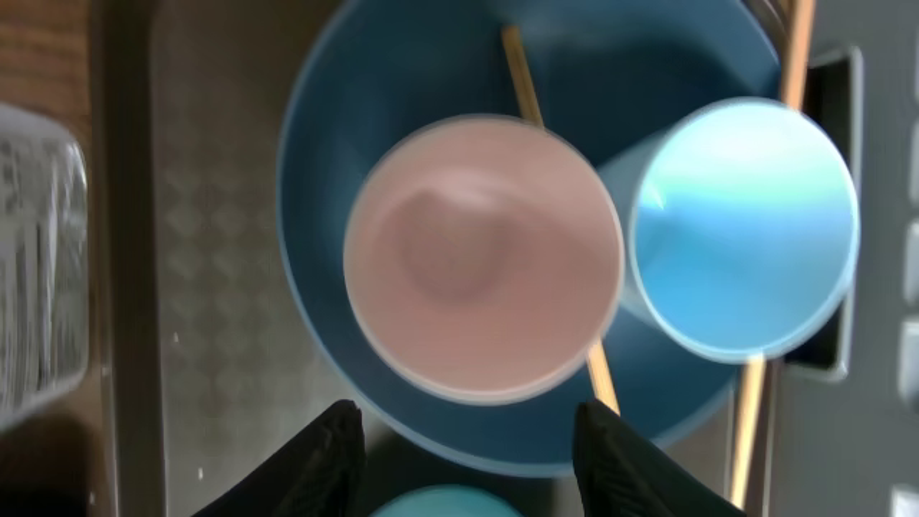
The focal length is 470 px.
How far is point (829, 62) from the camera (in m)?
0.211
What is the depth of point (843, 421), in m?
0.208
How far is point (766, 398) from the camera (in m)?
0.238
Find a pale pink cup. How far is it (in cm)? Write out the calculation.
Pixel: (483, 239)
Edge pixels: (421, 386), (548, 132)
Apparent span = √((548 - 421)² + (386 - 132)²) = 284 px
Real span ≈ 7.6 cm
Depth = focal length × real span / apparent span = 470 × 7.6 / 284 = 12.6 cm
